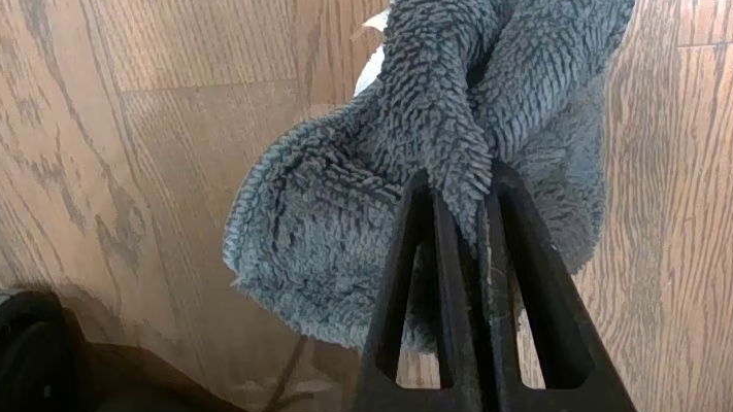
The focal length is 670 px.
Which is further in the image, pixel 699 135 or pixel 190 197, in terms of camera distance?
pixel 190 197

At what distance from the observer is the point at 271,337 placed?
0.553 m

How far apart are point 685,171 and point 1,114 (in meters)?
0.493

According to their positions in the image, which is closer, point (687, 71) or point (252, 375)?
point (687, 71)

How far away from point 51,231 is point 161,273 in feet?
0.293

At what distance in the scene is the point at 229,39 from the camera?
17.91 inches

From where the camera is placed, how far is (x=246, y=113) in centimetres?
47.5

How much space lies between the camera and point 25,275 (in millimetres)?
549

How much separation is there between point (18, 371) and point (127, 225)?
0.127 metres

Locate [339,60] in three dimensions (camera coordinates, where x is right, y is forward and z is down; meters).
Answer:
(-0.018, 0.453, -0.100)

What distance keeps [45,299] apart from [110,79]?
0.607ft

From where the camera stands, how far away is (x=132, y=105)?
0.481 metres

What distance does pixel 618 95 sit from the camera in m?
0.445

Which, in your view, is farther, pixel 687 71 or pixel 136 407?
pixel 136 407

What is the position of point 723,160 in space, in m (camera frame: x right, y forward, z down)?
(0.254, 0.459, -0.033)

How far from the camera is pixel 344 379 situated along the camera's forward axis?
1.848 ft

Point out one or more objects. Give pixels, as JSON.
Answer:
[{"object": "cloth", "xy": [458, 101]}]

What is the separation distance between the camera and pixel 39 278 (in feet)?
1.801
